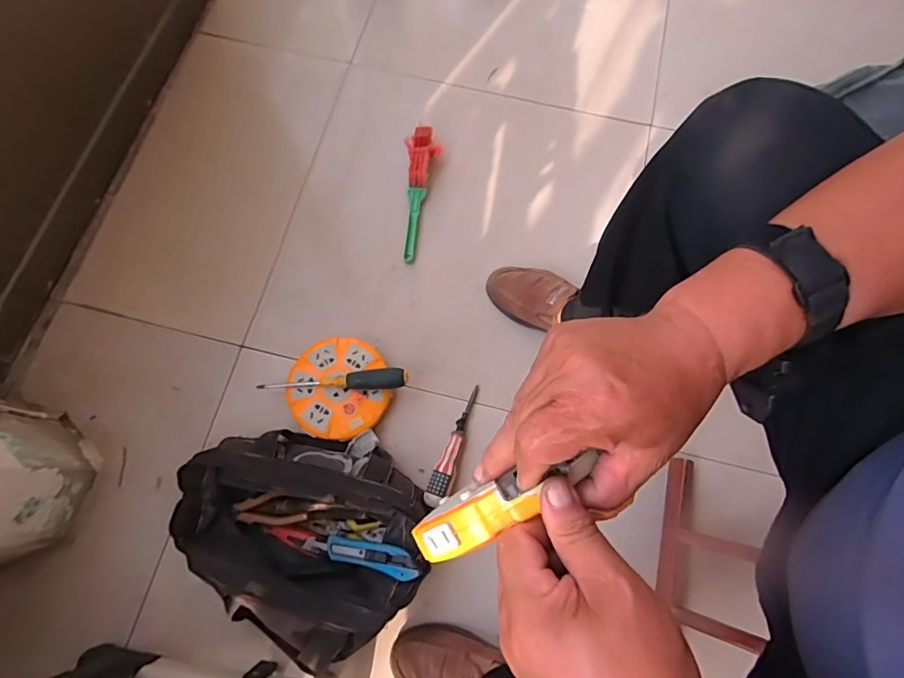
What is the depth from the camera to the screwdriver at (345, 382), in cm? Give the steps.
Edge pixels: (257, 385), (405, 384)
Real span across the line of sight ≈ 22.0 cm
Apparent span = √((405 - 257)² + (385 - 384)²) = 148 px
Focal length ≈ 470 px
Depth = focal length × real span / apparent span = 470 × 22.0 / 148 = 69.9 cm
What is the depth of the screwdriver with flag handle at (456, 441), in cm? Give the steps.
Edge pixels: (478, 385), (427, 505)
Real span across the line of sight ≈ 19.4 cm
Apparent span = √((478 - 427)² + (505 - 385)²) = 130 px
Depth = focal length × real span / apparent span = 470 × 19.4 / 130 = 70.1 cm
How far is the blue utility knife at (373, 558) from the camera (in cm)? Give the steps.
Edge pixels: (326, 542), (419, 571)
Real span across the line of sight ≈ 12.6 cm
Apparent span = √((419 - 326)² + (571 - 542)²) = 97 px
Depth = focal length × real span / apparent span = 470 × 12.6 / 97 = 61.1 cm
